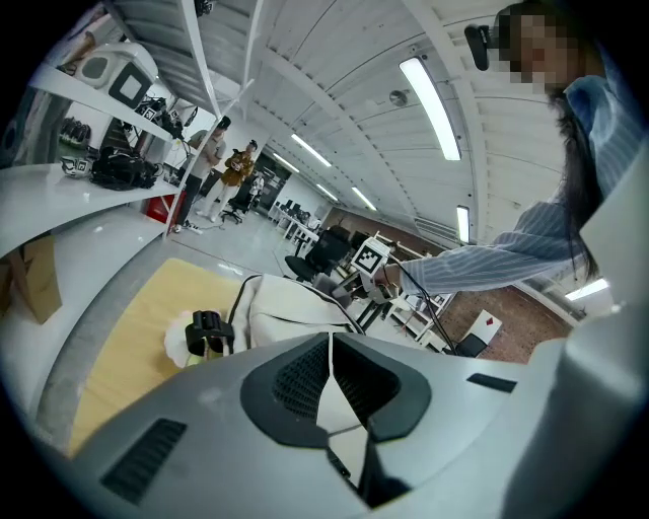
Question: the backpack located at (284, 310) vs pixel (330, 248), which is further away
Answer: Probably pixel (330, 248).

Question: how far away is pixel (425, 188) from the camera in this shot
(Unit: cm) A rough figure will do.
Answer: Maybe 276 cm.

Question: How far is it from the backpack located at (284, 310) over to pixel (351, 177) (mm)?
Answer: 4919 mm or so.

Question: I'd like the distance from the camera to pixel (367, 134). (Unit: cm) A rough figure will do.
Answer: 233 cm.

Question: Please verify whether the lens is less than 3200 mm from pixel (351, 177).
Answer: No

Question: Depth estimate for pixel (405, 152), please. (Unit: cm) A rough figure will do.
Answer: The camera is 224 cm from pixel (405, 152).

